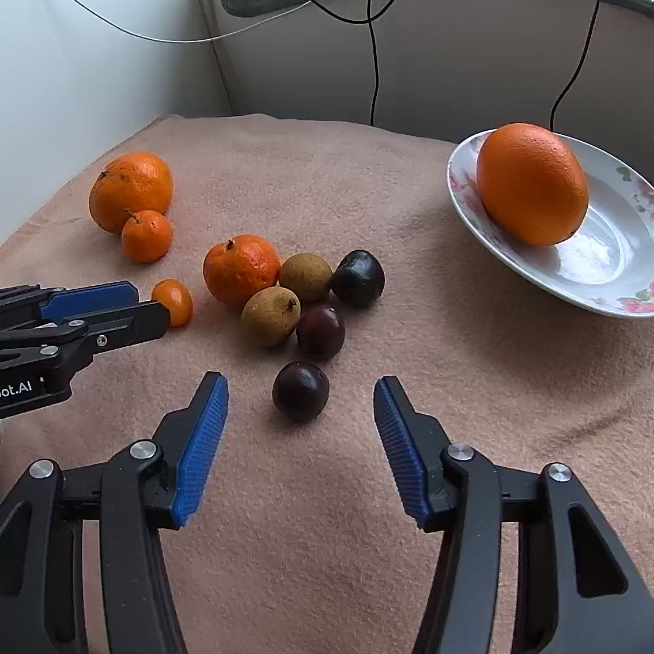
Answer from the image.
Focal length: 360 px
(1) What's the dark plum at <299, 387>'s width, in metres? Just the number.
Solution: 0.02
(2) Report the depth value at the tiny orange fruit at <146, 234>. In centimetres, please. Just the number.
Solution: 22
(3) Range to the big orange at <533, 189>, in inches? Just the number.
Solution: 6
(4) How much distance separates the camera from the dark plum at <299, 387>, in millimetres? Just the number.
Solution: 136
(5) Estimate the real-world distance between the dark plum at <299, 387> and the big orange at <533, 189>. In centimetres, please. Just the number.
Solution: 15
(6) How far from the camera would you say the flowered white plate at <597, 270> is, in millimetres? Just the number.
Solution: 155
